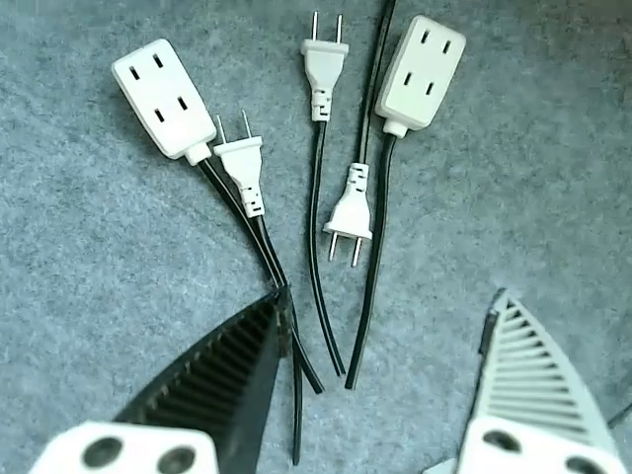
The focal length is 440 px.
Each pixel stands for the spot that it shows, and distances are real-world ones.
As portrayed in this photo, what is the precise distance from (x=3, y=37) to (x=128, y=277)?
0.131m

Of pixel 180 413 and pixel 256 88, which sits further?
pixel 256 88

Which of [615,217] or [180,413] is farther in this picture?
[615,217]

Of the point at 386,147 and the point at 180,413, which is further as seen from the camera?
the point at 386,147

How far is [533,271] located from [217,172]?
0.179 meters

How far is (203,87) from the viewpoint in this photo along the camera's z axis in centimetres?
22.6

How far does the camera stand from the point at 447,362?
0.241 meters

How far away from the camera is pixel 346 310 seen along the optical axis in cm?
23.4

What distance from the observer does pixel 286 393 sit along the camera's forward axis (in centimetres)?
23.1

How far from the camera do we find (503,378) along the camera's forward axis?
90 millimetres

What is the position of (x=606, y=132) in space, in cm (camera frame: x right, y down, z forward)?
(16.6, -6.0, 25.5)

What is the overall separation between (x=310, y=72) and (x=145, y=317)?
14.7cm

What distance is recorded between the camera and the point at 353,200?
0.225m

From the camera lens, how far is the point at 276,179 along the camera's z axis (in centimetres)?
23.1

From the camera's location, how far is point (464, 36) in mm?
246

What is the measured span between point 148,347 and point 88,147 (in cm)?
10.2

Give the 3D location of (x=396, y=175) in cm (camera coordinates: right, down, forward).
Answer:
(4.3, -3.4, 23.8)

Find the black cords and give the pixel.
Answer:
(314,269)
